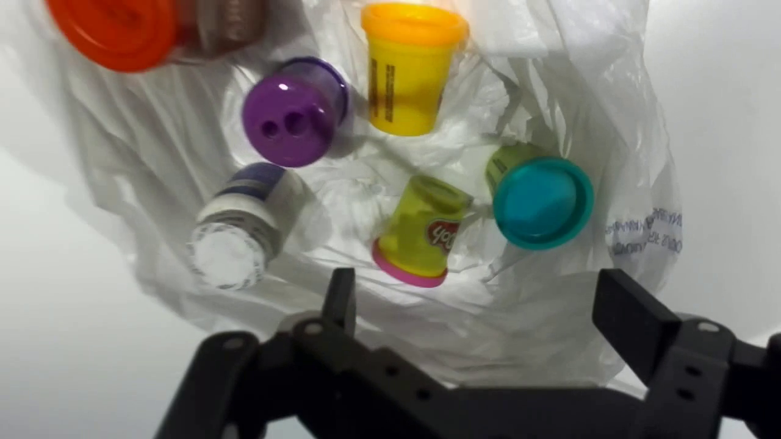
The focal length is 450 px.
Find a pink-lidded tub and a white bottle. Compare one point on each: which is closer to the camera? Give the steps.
Pink-lidded tub: pixel (421, 232), depth ≈ 25.9 cm
White bottle: pixel (247, 217), depth ≈ 22.6 cm
Depths: 22.6 < 25.9
Answer: white bottle
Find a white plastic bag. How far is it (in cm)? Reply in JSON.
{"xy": [530, 317], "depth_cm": 29.6}
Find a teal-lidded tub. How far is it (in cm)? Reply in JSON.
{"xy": [536, 199], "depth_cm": 22.8}
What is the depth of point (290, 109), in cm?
21.0
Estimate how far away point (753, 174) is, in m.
0.273
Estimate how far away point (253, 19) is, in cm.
21.6
